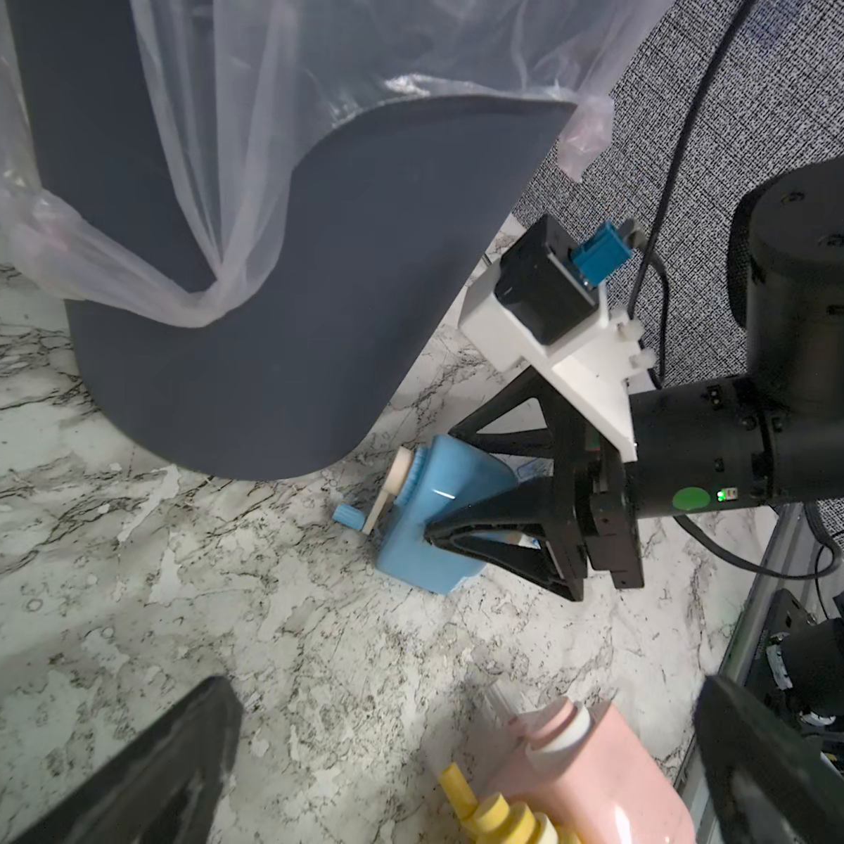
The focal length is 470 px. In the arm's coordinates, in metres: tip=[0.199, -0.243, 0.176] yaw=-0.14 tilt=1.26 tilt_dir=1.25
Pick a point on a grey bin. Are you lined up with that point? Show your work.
Grey bin: at (278, 328)
Going straight down, the gripper lands at: (271, 802)
Offset right in the image ≈ -0.058 m
Offset up in the image ≈ 0.128 m
Image right, in the arm's axes = (cos(yaw), sin(yaw)) = (cos(-0.14), sin(-0.14)) = (0.990, -0.140)
Image up, in the arm's axes = (-sin(yaw), cos(yaw)) = (0.140, 0.990)
Move = offset right · image right + offset up · image up = -0.058 · (0.990, -0.140) + 0.128 · (0.140, 0.990) = (-0.040, 0.135) m
New position = tip + move = (0.199, -0.243) + (-0.040, 0.135) = (0.159, -0.108) m
Distance to move = √((-0.040)² + 0.135²) = 0.141 m
Lined up (within 0.02 m)? 0.141 ≥ 0.02, so no
